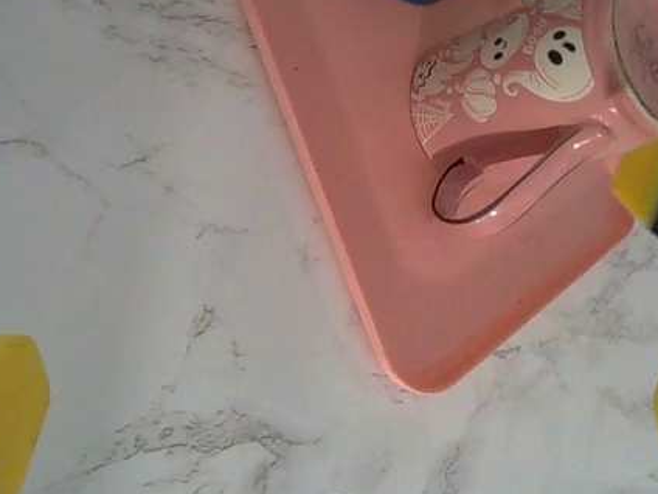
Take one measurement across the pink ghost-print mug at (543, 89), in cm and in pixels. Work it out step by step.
Physical span ≈ 8.1 cm
Edge pixels: (507, 16), (580, 162)
Apparent span = sqrt((580 - 507)^2 + (162 - 16)^2) = 163 px
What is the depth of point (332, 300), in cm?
29.0
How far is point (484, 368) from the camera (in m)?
0.344
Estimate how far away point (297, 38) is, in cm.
30.0
